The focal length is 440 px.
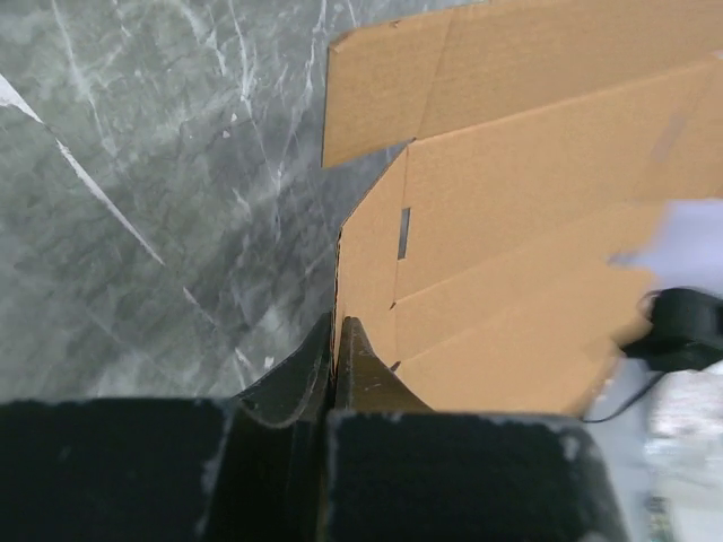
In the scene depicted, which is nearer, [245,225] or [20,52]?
[20,52]

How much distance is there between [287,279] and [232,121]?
0.089 metres

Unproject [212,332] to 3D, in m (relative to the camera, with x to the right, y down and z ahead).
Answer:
(-0.072, 0.029, 0.216)

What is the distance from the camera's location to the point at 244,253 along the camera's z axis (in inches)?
9.09

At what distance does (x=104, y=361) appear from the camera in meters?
0.182

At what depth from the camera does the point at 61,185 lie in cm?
17.3

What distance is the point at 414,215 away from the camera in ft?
0.609

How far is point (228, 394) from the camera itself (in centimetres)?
22.0

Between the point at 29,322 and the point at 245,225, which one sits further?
the point at 245,225

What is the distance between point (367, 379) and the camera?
91 mm

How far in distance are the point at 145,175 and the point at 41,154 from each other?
39 millimetres

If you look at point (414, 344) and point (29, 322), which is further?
point (414, 344)

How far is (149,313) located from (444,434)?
0.625 ft

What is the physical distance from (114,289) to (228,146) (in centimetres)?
9.1

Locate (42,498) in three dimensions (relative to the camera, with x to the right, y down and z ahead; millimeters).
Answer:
(-22, 15, 30)

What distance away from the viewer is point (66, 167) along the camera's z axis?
0.573ft

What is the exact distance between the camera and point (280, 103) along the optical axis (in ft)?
0.824

